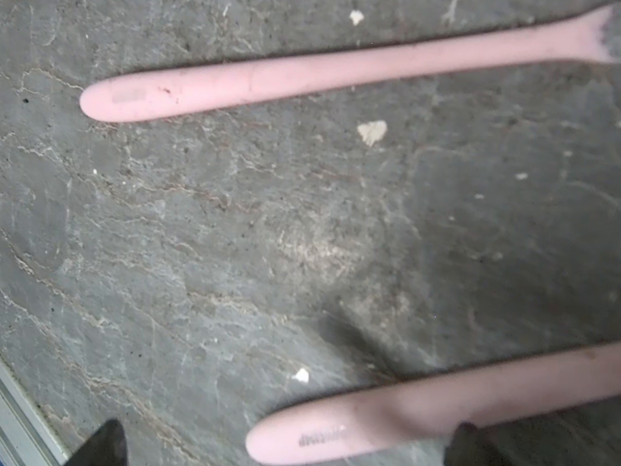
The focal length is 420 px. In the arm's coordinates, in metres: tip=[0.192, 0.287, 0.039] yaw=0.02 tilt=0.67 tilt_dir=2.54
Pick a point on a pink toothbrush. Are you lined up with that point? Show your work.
Pink toothbrush: pixel (352, 424)
Where the gripper would land, going straight down: (353, 381)
Gap right in the picture ~ 0.001 m
Gap up in the picture ~ -0.011 m
Picture right, in the arm's axes = (cos(yaw), sin(yaw)) = (cos(0.02), sin(0.02)) = (1.000, 0.020)
Picture up, in the arm's axes = (-sin(yaw), cos(yaw)) = (-0.020, 1.000)
Move = gap right * picture right + gap up * picture up = 0.001 * (1.000, 0.020) + (-0.011) * (-0.020, 1.000) = (0.001, -0.011) m
Target = tip + move = (0.192, 0.287) + (0.001, -0.011) = (0.193, 0.276) m
Length of the move = sqrt(0.001**2 + (-0.011)**2) = 0.011 m
Lined up (within 0.02 m)? 0.011 < 0.02, so yes
